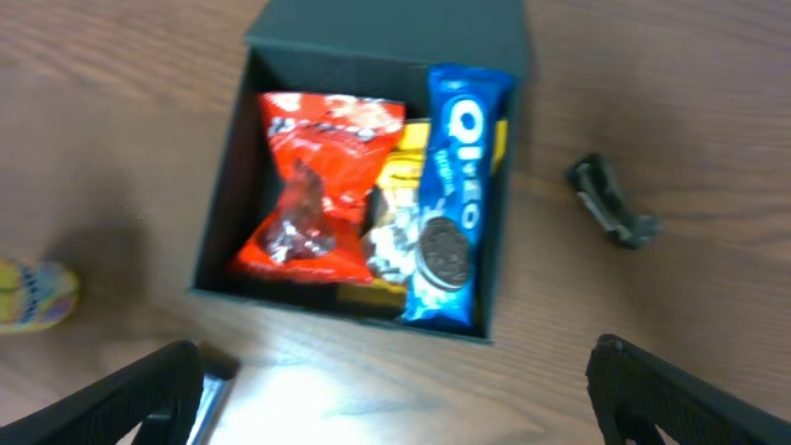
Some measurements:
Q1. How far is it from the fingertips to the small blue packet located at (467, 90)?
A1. roughly 211 mm

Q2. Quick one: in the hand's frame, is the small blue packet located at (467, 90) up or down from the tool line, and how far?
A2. up: 40 mm

